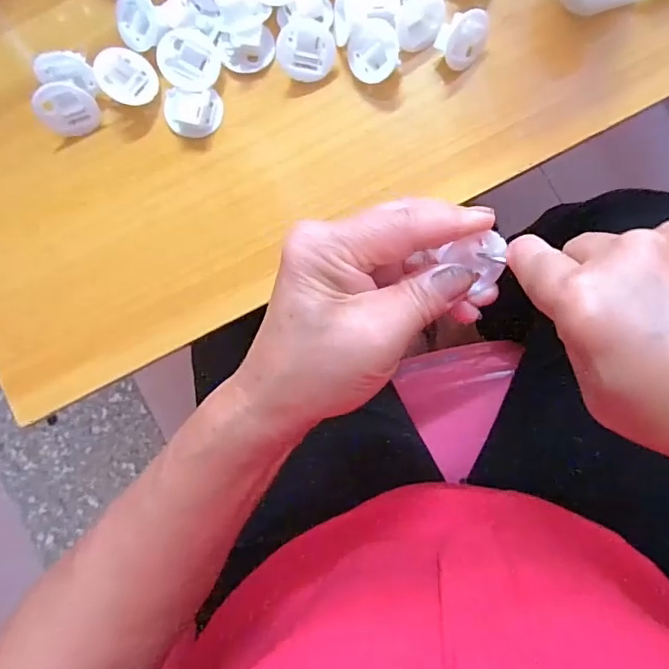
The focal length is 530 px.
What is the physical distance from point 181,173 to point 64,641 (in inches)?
9.14

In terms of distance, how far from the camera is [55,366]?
13.06 inches

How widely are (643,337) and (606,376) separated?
0.02 m

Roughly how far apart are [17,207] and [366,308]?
0.811 ft

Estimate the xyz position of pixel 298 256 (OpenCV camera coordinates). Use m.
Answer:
(-0.013, -0.030, 0.201)

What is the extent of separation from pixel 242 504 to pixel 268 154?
0.19 meters

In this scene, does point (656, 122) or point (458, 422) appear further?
point (656, 122)

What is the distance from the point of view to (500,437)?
0.46 m

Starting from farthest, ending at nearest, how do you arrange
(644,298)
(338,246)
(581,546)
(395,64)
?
(581,546) → (395,64) → (338,246) → (644,298)

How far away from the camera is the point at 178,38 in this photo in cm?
29.0

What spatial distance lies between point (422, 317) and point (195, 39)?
0.707 feet

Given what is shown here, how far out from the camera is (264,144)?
309 millimetres

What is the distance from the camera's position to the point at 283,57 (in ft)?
0.94

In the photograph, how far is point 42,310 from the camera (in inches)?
13.05

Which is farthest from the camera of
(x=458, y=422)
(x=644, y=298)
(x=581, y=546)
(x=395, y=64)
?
(x=458, y=422)

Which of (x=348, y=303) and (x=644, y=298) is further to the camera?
(x=348, y=303)

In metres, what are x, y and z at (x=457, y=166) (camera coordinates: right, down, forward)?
(0.073, -0.099, 0.296)

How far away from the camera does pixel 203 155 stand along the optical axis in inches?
12.39

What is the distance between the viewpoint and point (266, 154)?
0.31 meters

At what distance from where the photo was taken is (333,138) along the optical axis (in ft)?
1.00

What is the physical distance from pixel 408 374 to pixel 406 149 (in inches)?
8.94

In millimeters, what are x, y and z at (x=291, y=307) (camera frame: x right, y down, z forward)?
(-15, -11, 202)

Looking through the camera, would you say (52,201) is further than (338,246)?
Yes
